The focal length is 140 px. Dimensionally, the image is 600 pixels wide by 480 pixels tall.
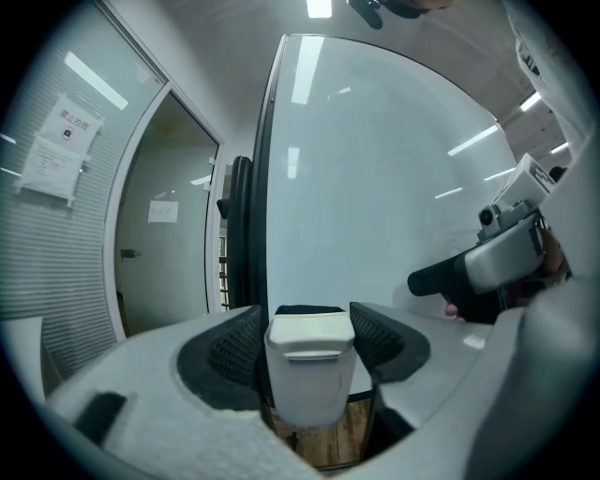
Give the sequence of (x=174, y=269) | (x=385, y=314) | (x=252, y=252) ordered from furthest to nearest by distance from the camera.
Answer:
(x=174, y=269), (x=252, y=252), (x=385, y=314)

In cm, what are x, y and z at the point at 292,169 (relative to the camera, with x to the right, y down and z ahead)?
(-1.0, -8.0, 15.1)

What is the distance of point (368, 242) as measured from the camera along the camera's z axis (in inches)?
5.83

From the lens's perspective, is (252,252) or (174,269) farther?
(174,269)

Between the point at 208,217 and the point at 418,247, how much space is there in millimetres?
1612

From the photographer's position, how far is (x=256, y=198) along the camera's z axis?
0.464ft

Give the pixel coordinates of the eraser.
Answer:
(309, 375)

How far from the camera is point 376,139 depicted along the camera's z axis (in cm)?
15.8

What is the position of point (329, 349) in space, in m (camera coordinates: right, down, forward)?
(0.015, 0.060, 0.065)

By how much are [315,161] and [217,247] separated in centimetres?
152.4

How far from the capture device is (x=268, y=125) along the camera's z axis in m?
0.152

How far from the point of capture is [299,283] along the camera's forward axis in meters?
0.142

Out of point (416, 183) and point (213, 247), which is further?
point (213, 247)

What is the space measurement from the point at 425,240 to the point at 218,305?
1761mm

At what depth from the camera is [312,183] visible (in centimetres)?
15.0

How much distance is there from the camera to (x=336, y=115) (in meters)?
0.159

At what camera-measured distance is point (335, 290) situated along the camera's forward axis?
14.3 centimetres

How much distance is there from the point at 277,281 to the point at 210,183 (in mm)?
1655
